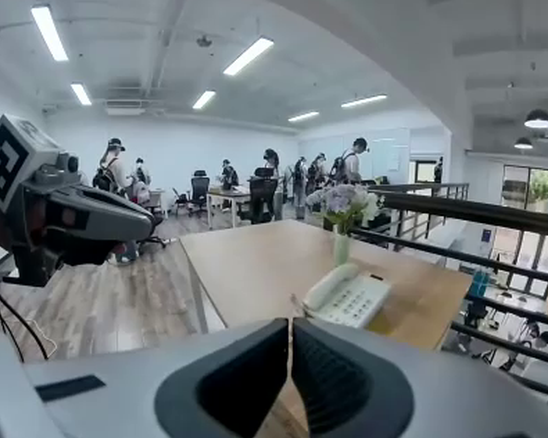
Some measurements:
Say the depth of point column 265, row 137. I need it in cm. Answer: 602 cm
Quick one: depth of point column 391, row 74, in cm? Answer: 164 cm
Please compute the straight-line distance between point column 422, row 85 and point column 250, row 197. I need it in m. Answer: 2.85 m
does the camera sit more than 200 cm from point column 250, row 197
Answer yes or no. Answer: yes
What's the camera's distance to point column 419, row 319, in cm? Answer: 44 cm
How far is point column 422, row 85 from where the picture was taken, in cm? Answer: 200 cm
